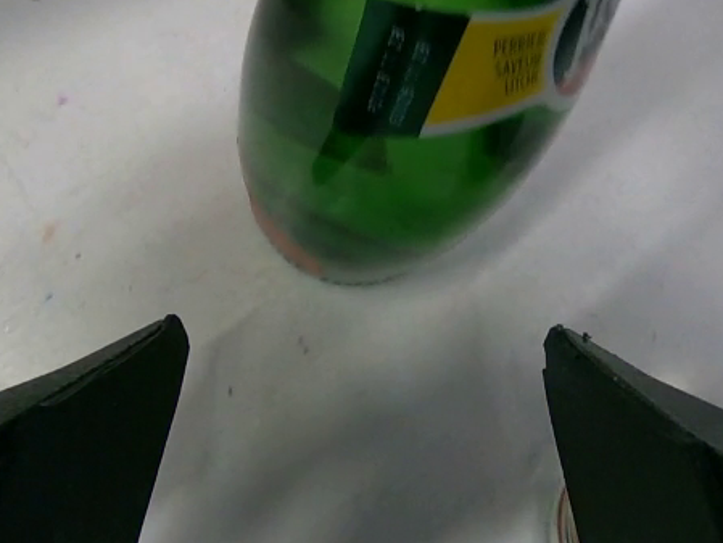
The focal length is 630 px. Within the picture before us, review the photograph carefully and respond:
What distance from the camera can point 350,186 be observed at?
11.8 centimetres

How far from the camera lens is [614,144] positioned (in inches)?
9.01

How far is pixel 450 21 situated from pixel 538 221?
0.461ft

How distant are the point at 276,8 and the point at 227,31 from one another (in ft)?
0.361

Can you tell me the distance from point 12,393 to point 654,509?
0.322ft

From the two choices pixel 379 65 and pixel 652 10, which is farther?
pixel 652 10

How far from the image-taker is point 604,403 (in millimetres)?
106

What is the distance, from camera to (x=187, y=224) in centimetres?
18.9

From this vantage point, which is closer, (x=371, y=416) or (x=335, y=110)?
(x=335, y=110)

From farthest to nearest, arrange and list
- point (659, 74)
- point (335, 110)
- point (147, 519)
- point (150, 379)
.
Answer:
point (659, 74) → point (147, 519) → point (150, 379) → point (335, 110)

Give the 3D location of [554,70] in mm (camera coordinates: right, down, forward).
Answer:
(29, -30, 91)

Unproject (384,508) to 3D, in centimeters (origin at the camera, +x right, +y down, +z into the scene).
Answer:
(0.7, 6.8, 18.0)

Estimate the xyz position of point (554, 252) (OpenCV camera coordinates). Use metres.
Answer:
(0.066, -0.007, 0.212)

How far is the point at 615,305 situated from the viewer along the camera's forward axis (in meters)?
0.212

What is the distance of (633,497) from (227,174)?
14.6 centimetres

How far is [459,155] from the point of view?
10.5 centimetres

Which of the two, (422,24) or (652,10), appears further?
(652,10)

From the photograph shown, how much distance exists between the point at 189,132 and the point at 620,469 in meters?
0.155

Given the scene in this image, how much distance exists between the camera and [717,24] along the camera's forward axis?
0.838 feet

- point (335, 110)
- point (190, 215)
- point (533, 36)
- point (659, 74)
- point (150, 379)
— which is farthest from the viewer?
point (659, 74)

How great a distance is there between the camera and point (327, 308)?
19.1 cm

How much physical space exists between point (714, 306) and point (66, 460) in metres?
0.211

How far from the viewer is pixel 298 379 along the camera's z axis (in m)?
0.184
